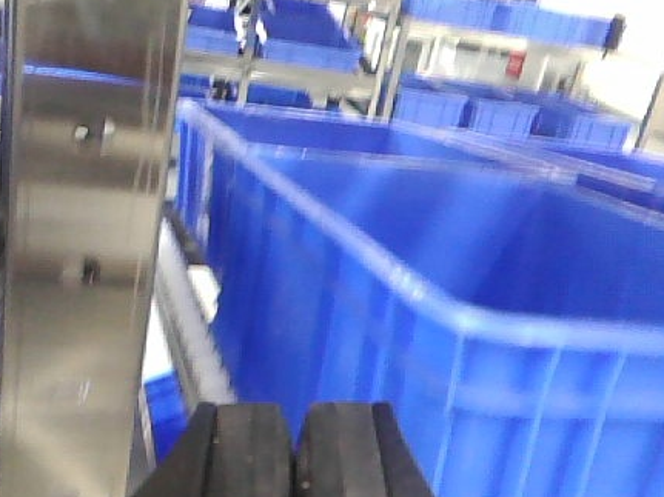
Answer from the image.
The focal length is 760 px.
Under 20 centimeters from the camera, pixel x=250, y=460?
A. Yes
B. No
Answer: A
How far away does the big blue bin @ x=544, y=362 sit from the point where this was shot?
A. 14.5 centimeters
B. 27.1 centimeters
C. 50.9 centimeters
Answer: B
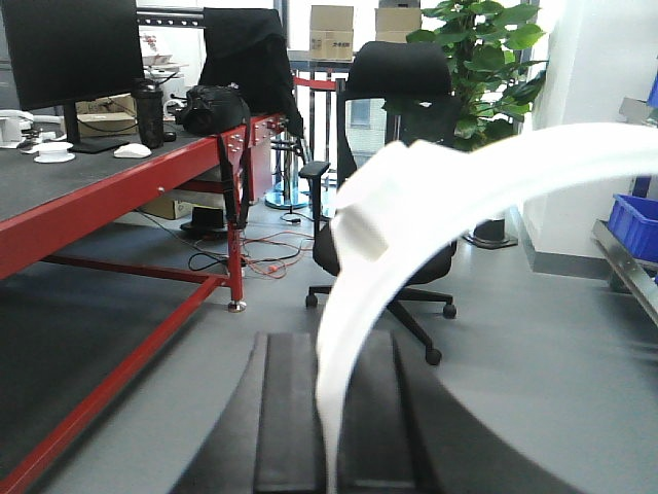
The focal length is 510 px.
Under 5 centimeters from the camera, the blocky white fitting @ x=374, y=206?
A. Yes
B. No
Answer: B
How far away does the white PVC pipe @ x=463, y=175 sit from the point where this was shot?
A. 30.8 centimeters
B. 15.8 centimeters
C. 8.1 centimeters
Answer: C
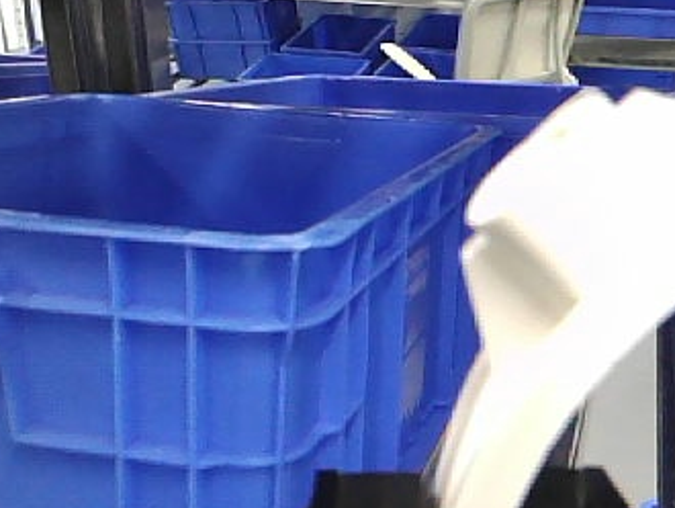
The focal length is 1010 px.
Under 20 centimeters from the camera, the open blue bin @ x=111, y=322?
A. No
B. Yes
Answer: A
How far away does pixel x=512, y=250 sit from the point where this was shot?
A. 32.3 centimeters
B. 18.0 centimeters
C. 5.6 centimeters
D. 10.0 centimeters
Answer: D
